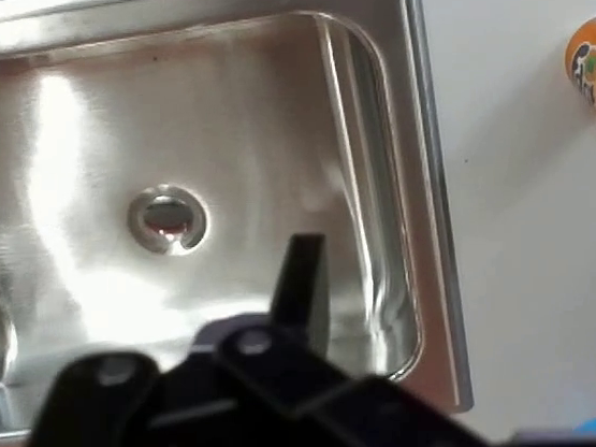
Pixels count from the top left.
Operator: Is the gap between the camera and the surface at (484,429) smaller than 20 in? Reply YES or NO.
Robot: NO
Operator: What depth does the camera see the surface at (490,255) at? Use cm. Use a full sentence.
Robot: In camera coordinates, the surface at (490,255) has a depth of 56.6 cm.
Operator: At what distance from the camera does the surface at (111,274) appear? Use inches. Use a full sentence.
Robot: Seen from the camera, the surface at (111,274) lies at a depth of 28.1 in.
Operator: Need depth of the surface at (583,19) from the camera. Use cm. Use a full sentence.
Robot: The surface at (583,19) sits 48.1 cm from the camera.
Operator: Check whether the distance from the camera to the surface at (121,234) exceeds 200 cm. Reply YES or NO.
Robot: NO
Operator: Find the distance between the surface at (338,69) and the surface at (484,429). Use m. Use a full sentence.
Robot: The direct distance between the surface at (338,69) and the surface at (484,429) works out to 0.314 m.
